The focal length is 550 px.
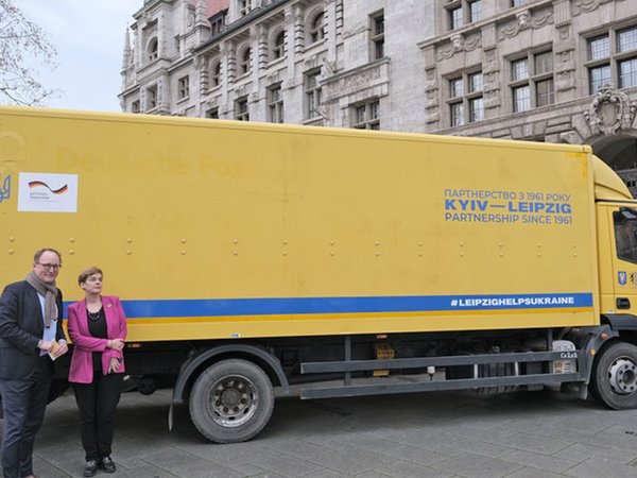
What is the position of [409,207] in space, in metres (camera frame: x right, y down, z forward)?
(1.05, -0.36, 6.33)

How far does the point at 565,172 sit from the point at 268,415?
186 inches

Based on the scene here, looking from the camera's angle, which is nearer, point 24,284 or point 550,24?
point 24,284

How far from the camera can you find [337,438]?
6.02 meters

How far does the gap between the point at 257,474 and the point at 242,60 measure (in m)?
31.2

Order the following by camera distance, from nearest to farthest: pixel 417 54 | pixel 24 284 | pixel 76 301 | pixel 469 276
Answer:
pixel 24 284 < pixel 76 301 < pixel 469 276 < pixel 417 54

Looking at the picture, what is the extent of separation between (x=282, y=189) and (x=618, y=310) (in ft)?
15.4

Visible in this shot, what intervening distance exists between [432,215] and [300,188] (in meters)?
1.61

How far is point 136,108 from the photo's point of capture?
42.8m

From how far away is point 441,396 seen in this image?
8.11m

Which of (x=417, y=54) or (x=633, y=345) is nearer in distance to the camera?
(x=633, y=345)

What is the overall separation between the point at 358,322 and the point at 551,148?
3329mm

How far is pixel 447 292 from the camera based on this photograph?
638cm

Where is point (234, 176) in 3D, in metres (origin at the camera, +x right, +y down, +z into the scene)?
(-0.90, -0.67, 5.84)

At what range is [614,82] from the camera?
16297 millimetres

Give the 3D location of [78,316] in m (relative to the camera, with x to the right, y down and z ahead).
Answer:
(-2.15, 0.69, 4.87)

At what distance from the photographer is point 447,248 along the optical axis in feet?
21.1

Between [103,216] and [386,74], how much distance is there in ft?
63.4

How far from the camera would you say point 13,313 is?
171 inches

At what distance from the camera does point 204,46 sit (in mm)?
34812

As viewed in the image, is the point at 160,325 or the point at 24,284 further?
the point at 160,325

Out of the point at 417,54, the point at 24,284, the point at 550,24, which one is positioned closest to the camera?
the point at 24,284

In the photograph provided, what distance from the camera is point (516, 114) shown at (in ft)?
60.1
